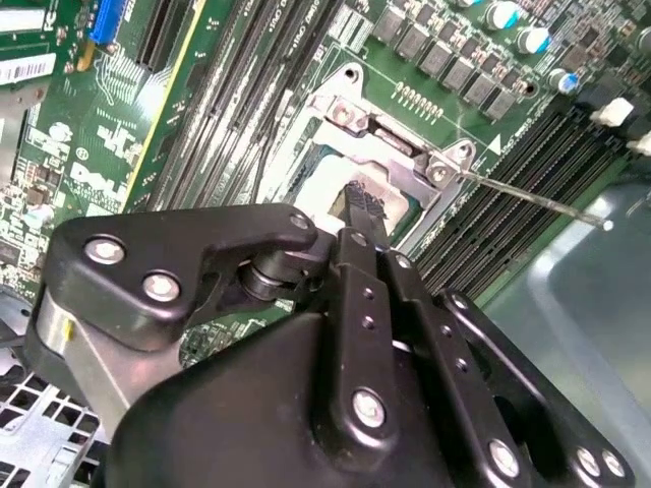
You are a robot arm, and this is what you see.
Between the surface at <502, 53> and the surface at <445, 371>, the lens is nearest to the surface at <445, 371>.
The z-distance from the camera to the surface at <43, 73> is 12.7 cm.
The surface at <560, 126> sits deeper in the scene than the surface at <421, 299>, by 5.2 cm.
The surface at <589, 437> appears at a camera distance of 8.6 cm.
